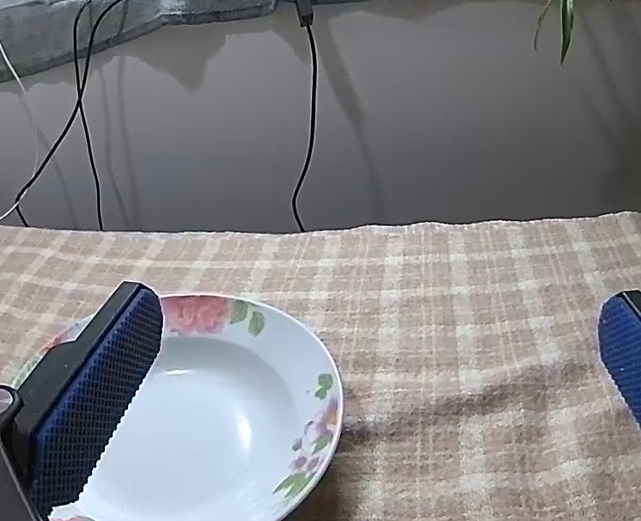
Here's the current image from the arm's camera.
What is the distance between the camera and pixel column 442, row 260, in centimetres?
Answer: 37.5 centimetres.
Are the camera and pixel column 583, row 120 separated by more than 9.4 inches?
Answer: Yep.
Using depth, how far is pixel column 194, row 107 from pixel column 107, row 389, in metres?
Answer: 0.486 metres.
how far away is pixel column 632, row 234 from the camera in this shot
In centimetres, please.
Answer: 36.1 centimetres.
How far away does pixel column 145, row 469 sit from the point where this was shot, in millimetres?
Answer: 242 millimetres.
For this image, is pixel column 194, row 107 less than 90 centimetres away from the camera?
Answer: Yep.
